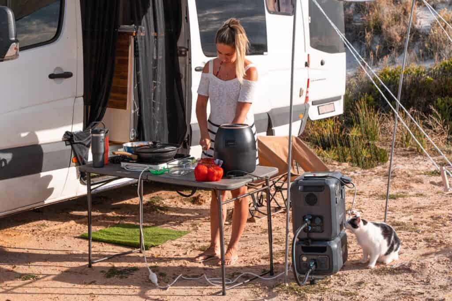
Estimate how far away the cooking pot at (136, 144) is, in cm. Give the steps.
Opposite edges: (122, 145), (153, 144)
Real span ≈ 21.6 cm
Apparent span = √((153 − 122)² + (145 − 144)²) = 31 px
Focal length ≈ 1060 px
Depth = focal length × real span ÷ apparent span = 1060 × 21.6 ÷ 31 = 738.6 cm
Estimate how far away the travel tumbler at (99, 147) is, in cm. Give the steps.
Opposite edges: (100, 121), (100, 167)
Real span ≈ 31.3 cm
Apparent span = 167 − 121 = 46 px
Depth = focal length × real span ÷ apparent span = 1060 × 31.3 ÷ 46 = 721.3 cm
